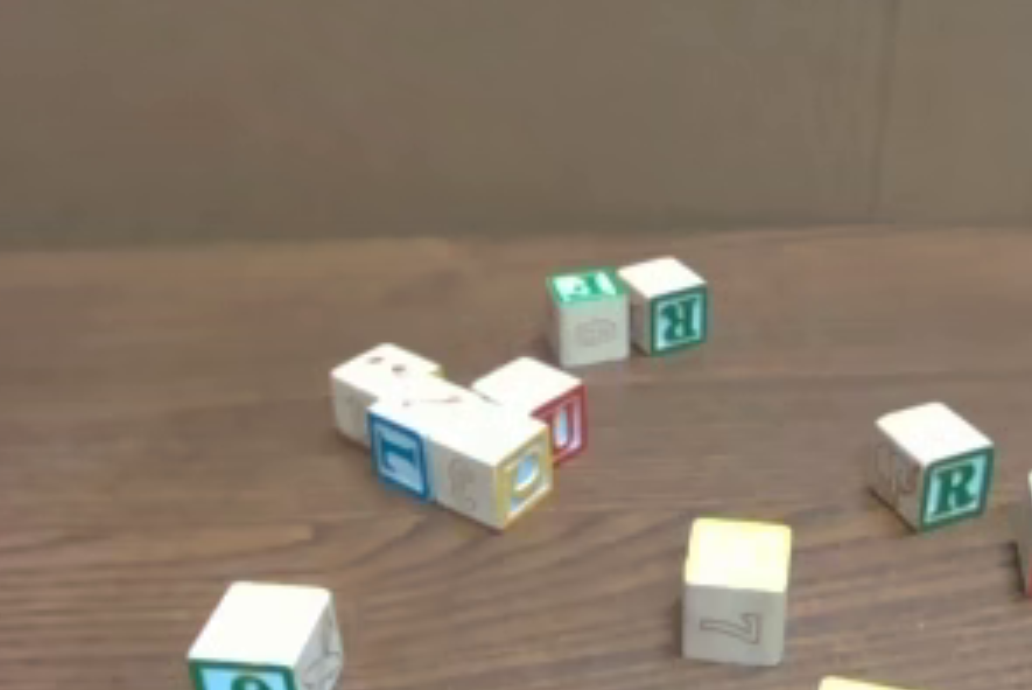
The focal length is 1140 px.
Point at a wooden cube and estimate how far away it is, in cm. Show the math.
Position in the image: (271, 646)
Opposite edges: (190, 660), (341, 660)
Size in pixels = 341 - 190 = 151 px
Physical size ≈ 4.0 cm
Depth = focal length · physical size / size in pixels = 1140 · 4.0 / 151 = 30.2 cm
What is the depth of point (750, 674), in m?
0.335
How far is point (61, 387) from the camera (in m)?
0.479
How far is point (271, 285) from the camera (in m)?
0.566
